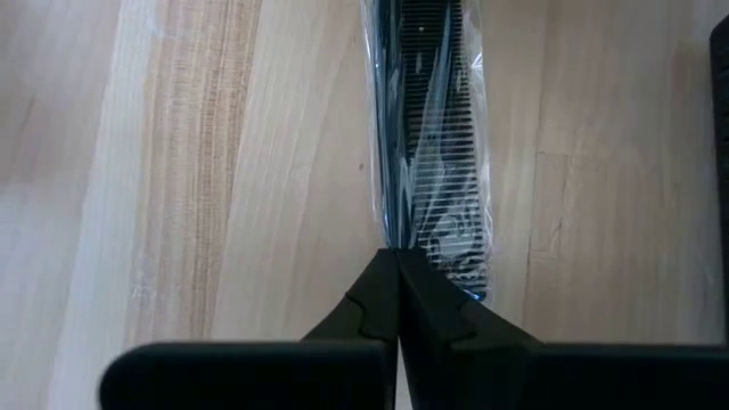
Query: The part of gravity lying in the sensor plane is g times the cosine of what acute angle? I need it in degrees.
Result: 87
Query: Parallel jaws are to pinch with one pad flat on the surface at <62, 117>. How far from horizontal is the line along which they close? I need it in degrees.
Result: 90
